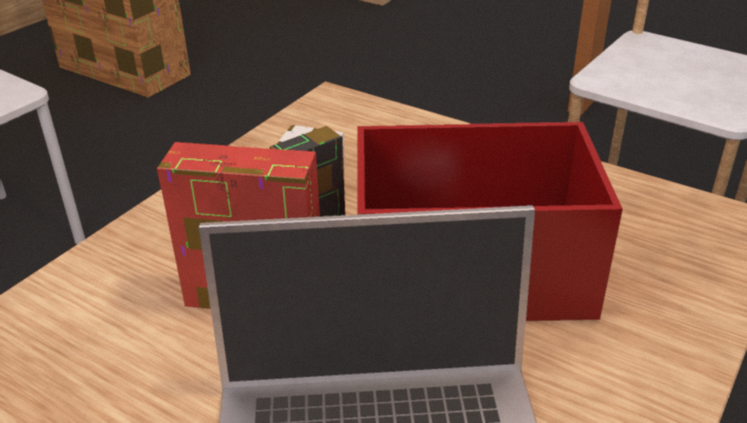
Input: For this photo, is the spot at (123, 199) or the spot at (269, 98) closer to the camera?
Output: The spot at (123, 199)
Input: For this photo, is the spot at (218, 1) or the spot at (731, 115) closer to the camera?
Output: The spot at (731, 115)
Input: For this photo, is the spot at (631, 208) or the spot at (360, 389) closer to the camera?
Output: The spot at (360, 389)
